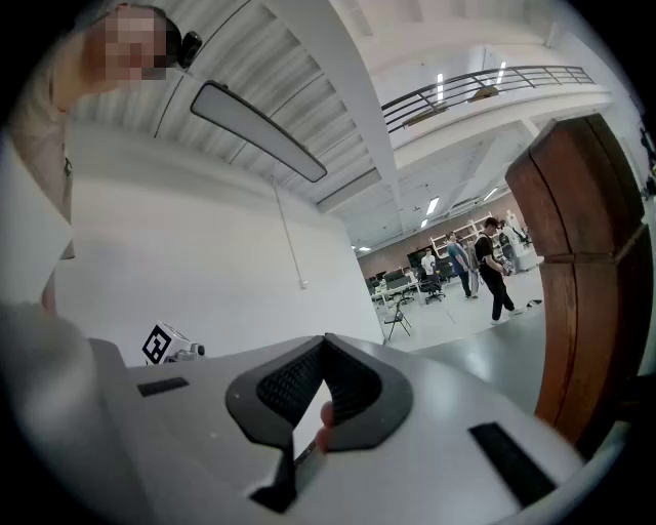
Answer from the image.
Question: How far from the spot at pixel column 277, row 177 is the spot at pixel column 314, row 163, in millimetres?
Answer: 691 millimetres

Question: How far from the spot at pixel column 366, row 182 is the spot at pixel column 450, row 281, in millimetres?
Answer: 5736 millimetres

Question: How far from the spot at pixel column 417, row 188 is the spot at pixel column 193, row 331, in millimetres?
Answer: 4159 millimetres

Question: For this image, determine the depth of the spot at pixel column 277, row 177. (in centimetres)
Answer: 167.4 centimetres

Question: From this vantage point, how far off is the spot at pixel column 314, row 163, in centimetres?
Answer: 120.5 centimetres

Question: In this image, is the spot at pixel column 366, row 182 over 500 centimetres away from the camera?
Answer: no

